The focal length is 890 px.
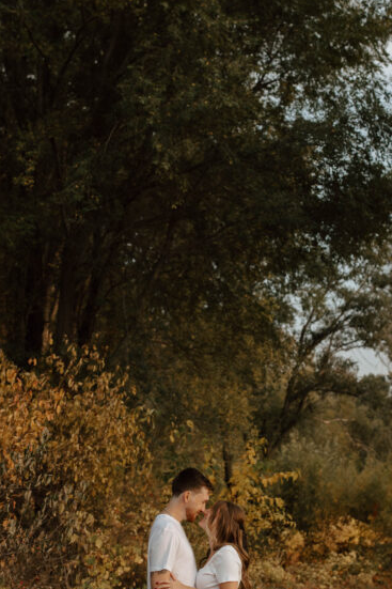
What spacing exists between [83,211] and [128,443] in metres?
4.43

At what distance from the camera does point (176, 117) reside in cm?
1179

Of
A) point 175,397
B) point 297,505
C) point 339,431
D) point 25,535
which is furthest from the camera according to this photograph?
point 339,431

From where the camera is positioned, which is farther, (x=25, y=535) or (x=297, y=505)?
(x=297, y=505)

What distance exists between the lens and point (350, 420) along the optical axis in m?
23.7

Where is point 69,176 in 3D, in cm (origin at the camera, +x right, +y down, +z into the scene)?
(-173, -161, 1227)

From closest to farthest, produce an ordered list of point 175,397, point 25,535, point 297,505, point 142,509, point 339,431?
point 25,535 < point 142,509 < point 175,397 < point 297,505 < point 339,431

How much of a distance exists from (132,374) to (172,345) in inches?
50.0

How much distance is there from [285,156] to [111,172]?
8.17ft

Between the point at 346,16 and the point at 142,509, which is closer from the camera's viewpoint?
the point at 142,509

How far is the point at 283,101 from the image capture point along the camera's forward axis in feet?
45.0

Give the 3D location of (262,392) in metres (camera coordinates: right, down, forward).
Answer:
(1.31, 1.95, 17.46)

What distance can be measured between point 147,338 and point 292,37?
4972 millimetres

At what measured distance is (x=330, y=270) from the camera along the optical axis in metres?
12.8

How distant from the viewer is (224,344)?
44.7 ft

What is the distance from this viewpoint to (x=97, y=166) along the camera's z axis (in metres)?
12.7

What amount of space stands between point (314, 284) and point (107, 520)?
619 centimetres

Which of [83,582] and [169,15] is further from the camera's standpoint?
[169,15]

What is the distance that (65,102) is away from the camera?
46.0 feet

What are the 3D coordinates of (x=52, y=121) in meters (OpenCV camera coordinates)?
(-2.11, -2.54, 13.19)

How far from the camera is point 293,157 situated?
1269cm

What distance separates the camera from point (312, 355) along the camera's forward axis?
20470 millimetres

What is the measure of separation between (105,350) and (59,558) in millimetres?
5866
